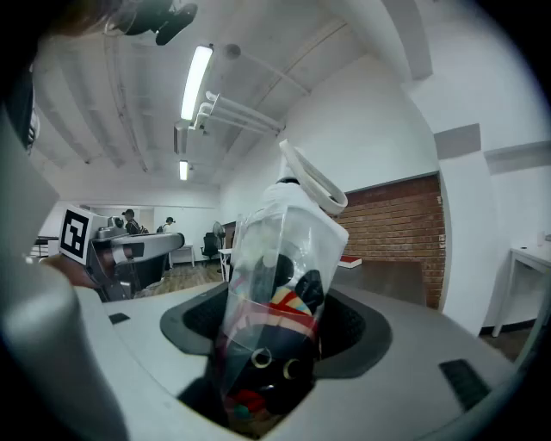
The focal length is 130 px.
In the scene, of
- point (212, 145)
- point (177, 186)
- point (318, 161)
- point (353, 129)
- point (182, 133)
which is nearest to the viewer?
point (353, 129)

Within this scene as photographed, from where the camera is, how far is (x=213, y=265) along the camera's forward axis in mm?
4166

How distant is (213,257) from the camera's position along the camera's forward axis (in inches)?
182.83

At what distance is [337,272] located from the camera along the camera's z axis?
0.868 metres

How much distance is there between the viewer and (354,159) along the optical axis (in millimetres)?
1121

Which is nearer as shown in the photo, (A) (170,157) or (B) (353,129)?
(B) (353,129)

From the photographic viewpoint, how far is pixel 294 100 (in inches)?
65.99

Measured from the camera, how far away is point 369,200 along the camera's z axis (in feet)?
3.741

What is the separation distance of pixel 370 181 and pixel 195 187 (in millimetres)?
5429

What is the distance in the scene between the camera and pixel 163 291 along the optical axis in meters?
1.939

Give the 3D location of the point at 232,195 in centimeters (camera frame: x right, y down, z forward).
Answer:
(-130.0, -73.0, 392.9)

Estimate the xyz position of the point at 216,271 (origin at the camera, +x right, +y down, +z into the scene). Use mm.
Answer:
(-1710, 1549, 3510)

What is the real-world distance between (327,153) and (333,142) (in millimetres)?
147

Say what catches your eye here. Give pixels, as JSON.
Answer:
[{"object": "umbrella", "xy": [278, 298]}]

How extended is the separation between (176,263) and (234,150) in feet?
14.075

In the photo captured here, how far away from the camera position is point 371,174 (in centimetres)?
99.9

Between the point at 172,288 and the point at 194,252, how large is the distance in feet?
7.808
